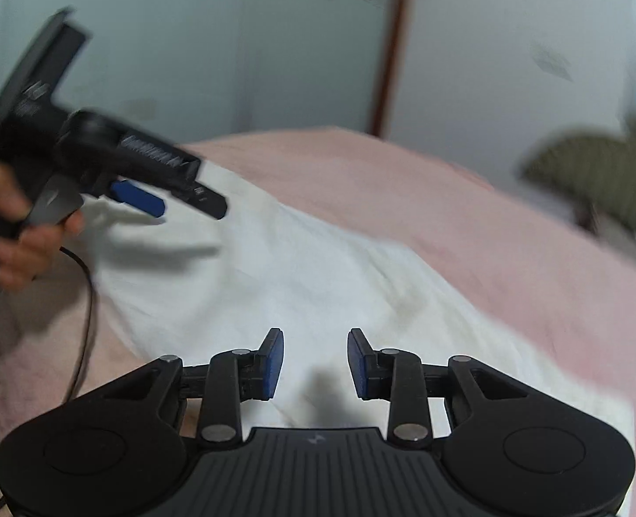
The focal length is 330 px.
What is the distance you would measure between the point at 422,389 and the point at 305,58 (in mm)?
1239

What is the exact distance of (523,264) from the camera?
365 millimetres

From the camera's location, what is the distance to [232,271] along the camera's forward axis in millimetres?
243

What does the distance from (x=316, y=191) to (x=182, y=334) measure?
28.9 cm

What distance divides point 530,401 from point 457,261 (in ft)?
1.013

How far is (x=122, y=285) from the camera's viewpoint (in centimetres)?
21.0

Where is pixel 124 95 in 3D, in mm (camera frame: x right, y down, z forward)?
(-500, -424, 658)

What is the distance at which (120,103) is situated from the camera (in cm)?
66.1

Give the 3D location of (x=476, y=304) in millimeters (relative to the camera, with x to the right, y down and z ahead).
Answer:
(153, 44, 287)

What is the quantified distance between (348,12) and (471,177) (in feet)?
3.117

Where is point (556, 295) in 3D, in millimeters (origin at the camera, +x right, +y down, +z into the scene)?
(288, 44, 316)

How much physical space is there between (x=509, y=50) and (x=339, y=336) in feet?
4.751

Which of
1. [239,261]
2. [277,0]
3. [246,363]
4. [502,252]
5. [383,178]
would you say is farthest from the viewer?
[277,0]

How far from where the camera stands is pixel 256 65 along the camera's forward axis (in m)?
0.918

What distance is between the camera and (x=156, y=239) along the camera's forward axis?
0.253 metres

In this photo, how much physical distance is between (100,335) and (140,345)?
0.106 ft

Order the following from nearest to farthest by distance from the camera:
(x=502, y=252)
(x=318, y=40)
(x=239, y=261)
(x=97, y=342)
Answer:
(x=97, y=342) → (x=239, y=261) → (x=502, y=252) → (x=318, y=40)

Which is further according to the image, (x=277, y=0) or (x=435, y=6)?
(x=435, y=6)

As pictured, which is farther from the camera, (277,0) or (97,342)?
(277,0)

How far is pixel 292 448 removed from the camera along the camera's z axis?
53 millimetres

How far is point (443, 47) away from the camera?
117.6cm

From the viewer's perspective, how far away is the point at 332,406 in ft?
0.546
